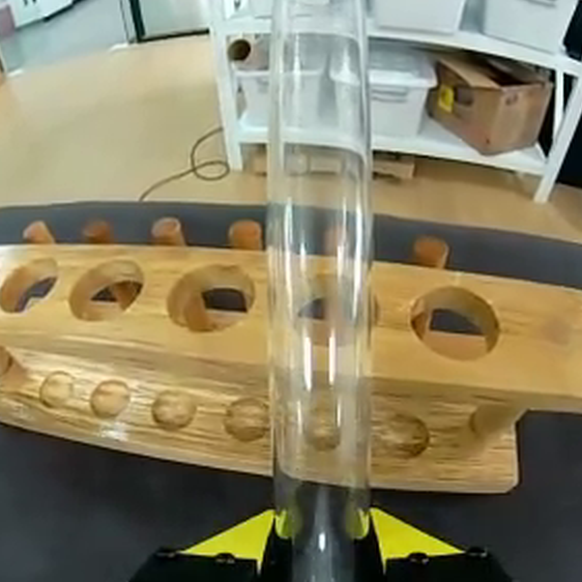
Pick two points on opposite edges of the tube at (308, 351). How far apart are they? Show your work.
Real size: about 2.0 cm
Edges: (270, 351), (367, 351)
Size in pixels = 367 - 270 = 97 px
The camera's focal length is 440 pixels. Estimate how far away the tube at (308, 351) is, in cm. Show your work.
Distance from the camera = focal length * real size / size in pixels = 440 * 2.0 / 97 = 9.1 cm
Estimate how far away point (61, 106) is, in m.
1.94
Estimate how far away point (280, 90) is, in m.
0.09
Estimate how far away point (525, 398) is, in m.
0.09
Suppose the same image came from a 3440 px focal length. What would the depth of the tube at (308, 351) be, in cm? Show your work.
Distance from the camera = focal length * real size / size in pixels = 3440 * 2.0 / 97 = 70.9 cm
